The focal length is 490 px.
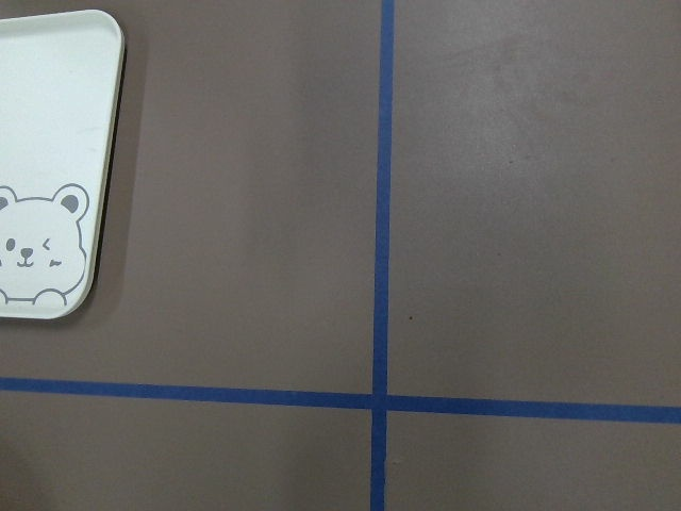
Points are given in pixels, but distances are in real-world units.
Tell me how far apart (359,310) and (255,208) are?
0.371 feet

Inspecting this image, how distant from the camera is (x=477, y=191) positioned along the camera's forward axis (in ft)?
1.148

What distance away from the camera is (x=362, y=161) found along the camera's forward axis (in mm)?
371

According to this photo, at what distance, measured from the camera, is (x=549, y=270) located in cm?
33.1

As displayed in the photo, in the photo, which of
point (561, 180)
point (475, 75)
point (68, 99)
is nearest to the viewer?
point (561, 180)

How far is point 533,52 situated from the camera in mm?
361

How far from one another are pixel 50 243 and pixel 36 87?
14.9 centimetres

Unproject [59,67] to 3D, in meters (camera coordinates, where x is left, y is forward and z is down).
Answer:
(0.253, 0.440, -0.167)

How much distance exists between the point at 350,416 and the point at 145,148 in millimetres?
271

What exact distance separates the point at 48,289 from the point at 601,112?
442 mm

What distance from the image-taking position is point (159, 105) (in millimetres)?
414

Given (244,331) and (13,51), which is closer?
(244,331)

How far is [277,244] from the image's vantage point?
371 millimetres

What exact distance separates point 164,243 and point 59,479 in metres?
0.194

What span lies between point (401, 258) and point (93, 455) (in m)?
0.273

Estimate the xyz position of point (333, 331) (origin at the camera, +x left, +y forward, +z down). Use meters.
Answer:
(0.006, 0.351, 0.055)

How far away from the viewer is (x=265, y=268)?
1.211 feet

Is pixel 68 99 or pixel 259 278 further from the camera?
pixel 68 99

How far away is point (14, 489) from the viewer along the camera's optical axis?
37.4 centimetres

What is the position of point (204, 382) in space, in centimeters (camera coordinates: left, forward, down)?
(10.1, 36.1, 9.5)

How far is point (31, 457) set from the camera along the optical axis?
37.6 cm

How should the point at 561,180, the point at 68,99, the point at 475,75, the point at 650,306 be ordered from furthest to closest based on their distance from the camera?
1. the point at 68,99
2. the point at 475,75
3. the point at 561,180
4. the point at 650,306

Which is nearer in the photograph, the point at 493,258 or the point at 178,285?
the point at 493,258
